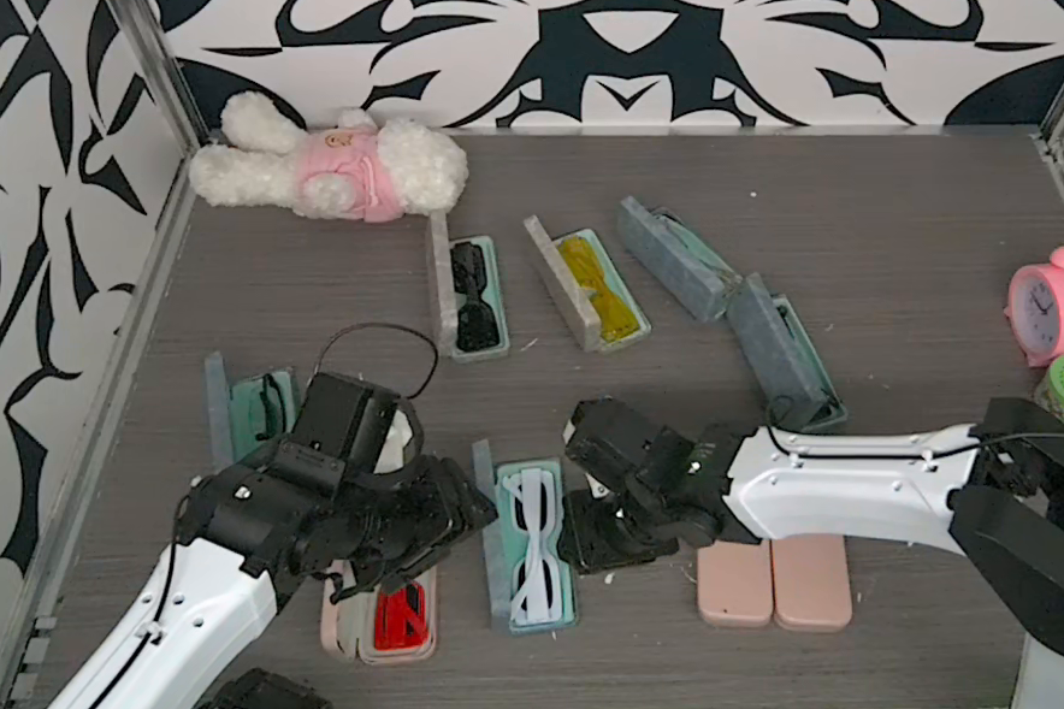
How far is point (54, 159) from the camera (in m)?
0.971
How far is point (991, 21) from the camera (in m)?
1.138
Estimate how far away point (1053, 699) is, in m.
0.584
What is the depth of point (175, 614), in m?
0.498
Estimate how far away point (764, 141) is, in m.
1.234
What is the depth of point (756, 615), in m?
0.819
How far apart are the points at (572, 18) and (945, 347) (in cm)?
58.6
